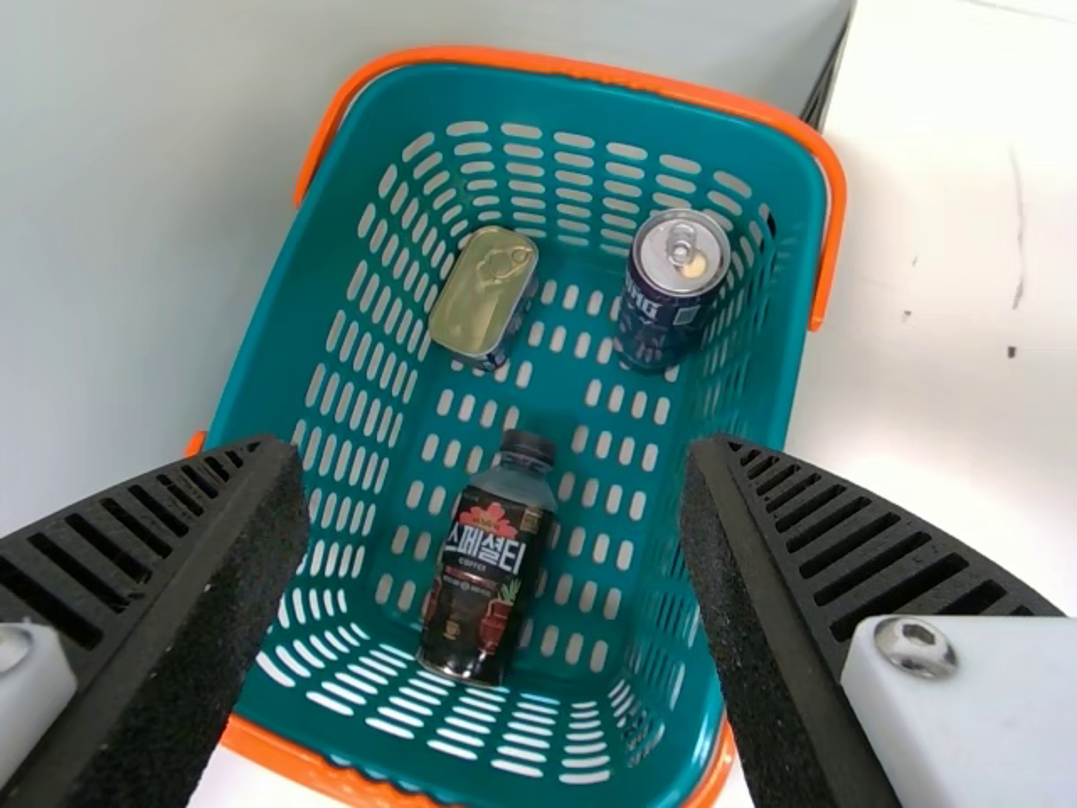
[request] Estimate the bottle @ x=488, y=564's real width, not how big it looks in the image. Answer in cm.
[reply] Maybe 7 cm.
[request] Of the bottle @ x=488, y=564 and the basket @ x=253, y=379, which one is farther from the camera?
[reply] The bottle lies farther out.
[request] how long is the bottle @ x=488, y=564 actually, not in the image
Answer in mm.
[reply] I'd put the bottle @ x=488, y=564 at 162 mm.
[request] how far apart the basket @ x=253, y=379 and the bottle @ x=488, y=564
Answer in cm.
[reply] My estimate is 18 cm.
